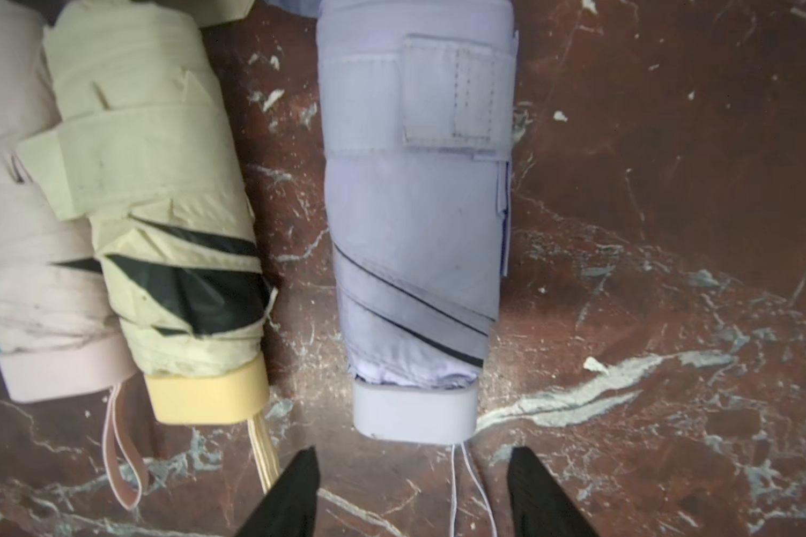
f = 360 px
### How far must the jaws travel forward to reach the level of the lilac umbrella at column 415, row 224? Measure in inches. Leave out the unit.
2.3

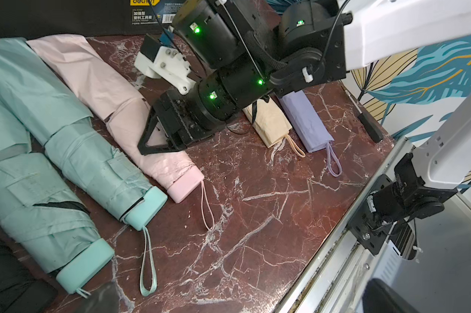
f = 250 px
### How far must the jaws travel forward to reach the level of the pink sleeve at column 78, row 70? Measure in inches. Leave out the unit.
13.0

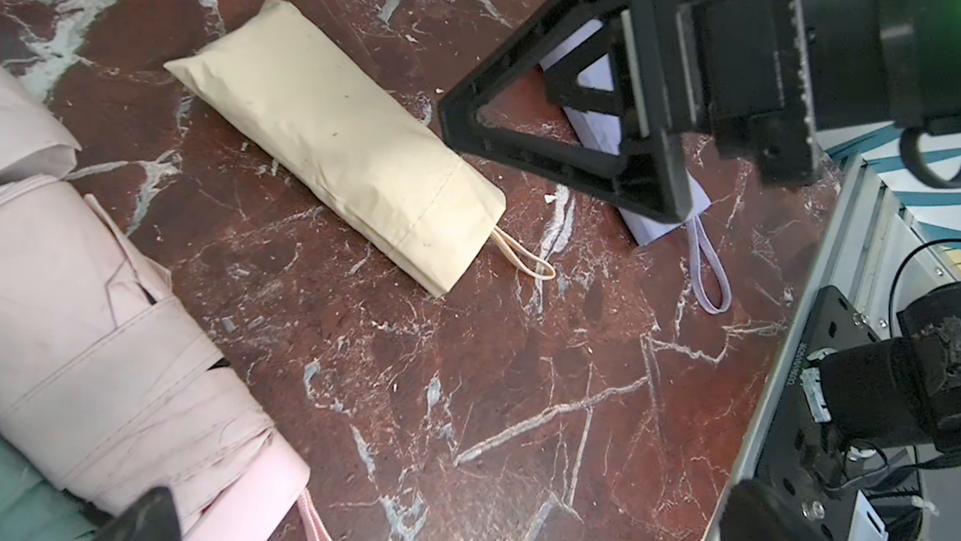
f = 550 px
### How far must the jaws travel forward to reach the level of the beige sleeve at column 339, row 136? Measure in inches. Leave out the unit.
7.5

